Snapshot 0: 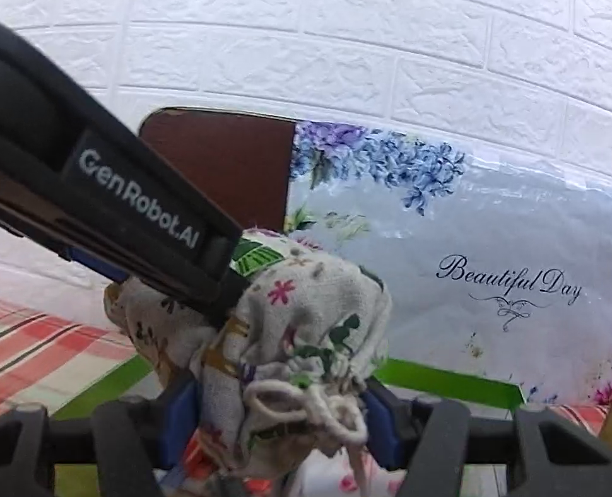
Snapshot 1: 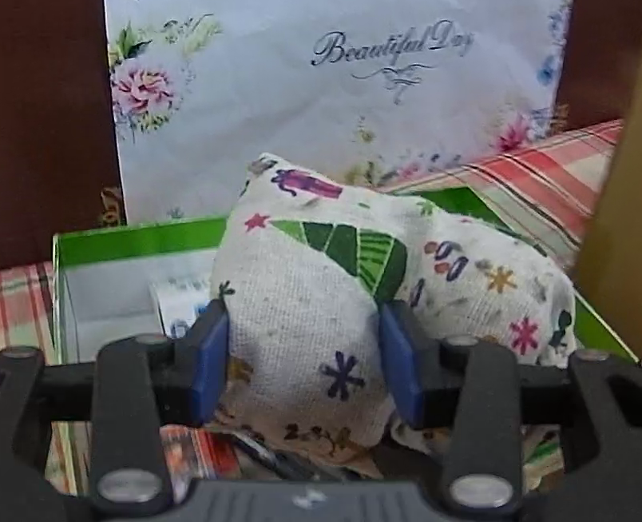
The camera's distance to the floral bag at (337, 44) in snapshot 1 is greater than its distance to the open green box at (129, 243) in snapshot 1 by 104 millimeters.
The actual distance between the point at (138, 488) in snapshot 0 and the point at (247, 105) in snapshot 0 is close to 428 millimeters.
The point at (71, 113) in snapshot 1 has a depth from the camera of 349 millimeters.
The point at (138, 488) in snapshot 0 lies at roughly 59 millimeters from the camera.
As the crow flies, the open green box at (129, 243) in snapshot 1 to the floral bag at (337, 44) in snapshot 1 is 219 millimeters.
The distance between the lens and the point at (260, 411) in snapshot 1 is 136 millimeters.
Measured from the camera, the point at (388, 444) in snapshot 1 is 140 millimeters away.
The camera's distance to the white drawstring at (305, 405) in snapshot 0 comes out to 106 millimeters.
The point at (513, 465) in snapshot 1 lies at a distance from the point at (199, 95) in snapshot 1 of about 364 millimeters.
